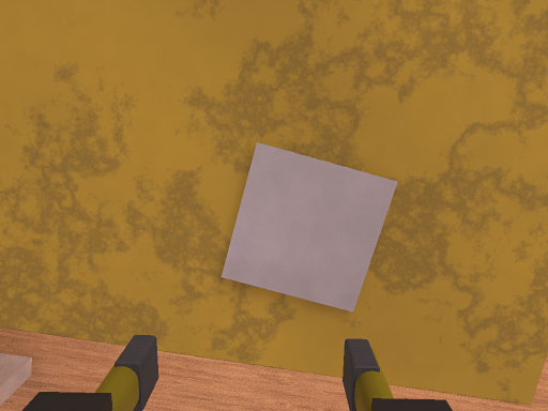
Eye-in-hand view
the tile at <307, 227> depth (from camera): 251 mm
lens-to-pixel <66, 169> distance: 249 mm
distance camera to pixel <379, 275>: 260 mm
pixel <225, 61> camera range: 235 mm
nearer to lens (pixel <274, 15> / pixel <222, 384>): Pixel <274, 15>
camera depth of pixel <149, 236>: 257 mm
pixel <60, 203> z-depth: 253 mm
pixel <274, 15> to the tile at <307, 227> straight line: 131 mm
